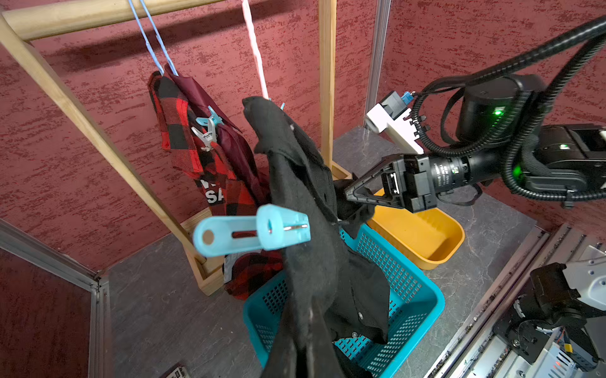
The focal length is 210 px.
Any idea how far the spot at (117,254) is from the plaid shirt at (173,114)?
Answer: 0.614 m
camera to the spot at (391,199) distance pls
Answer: 0.301 m
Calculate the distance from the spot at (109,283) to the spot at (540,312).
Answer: 1.052 m
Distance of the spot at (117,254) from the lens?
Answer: 0.684 m
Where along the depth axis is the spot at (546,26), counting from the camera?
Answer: 0.482 m
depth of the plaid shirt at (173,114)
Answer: 0.328 m
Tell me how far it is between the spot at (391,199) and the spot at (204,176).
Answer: 0.334 m
